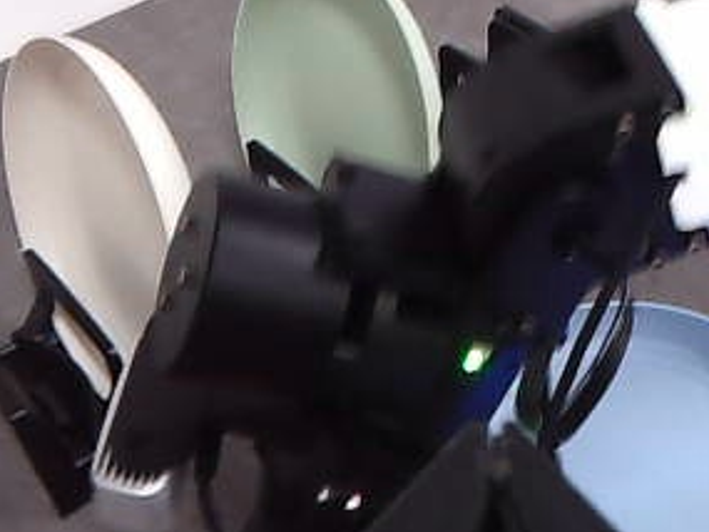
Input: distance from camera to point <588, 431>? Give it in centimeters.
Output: The range from the camera to point <588, 431> is 57.3 centimetres.
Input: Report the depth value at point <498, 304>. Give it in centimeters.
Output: Point <498, 304> lies at roughly 34.4 centimetres from the camera.
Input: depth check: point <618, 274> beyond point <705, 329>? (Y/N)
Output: N
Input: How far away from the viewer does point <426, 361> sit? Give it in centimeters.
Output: Along the camera's viewing axis, point <426, 361> is 34.9 centimetres out.
